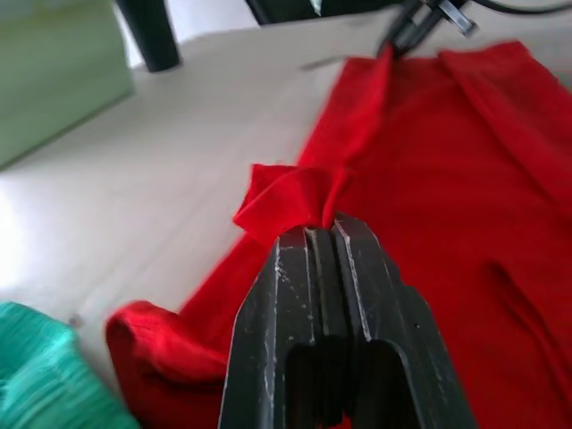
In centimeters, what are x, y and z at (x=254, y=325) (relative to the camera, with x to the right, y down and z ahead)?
(-0.6, 1.9, 6.0)

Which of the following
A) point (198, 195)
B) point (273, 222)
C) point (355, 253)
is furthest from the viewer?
point (198, 195)

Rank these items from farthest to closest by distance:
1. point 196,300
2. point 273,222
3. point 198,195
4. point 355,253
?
point 198,195 > point 196,300 > point 273,222 > point 355,253

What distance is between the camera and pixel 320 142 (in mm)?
238

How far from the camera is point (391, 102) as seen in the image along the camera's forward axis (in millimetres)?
264

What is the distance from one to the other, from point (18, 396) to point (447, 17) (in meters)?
0.371

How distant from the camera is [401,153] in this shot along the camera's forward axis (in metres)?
0.214

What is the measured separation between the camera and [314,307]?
60 millimetres

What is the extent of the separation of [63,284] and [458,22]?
0.352 meters

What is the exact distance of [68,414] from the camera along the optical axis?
109mm

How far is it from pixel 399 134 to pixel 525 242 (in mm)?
107

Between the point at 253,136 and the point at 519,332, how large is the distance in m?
0.226

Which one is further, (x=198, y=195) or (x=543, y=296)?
(x=198, y=195)

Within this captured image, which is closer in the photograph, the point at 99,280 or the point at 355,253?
the point at 355,253

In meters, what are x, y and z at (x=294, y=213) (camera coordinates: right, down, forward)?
(0.002, 0.000, 0.099)

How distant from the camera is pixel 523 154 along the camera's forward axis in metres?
0.190

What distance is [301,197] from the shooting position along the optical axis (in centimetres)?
9.8

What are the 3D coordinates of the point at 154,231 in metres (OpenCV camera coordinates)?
(-0.083, 0.011, 0.219)

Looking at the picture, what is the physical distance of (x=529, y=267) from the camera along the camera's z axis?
0.455ft

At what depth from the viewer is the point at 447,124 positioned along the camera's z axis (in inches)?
9.07

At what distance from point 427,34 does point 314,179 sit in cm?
29.0

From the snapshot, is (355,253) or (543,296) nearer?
(355,253)

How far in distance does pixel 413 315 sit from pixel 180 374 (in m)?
0.088
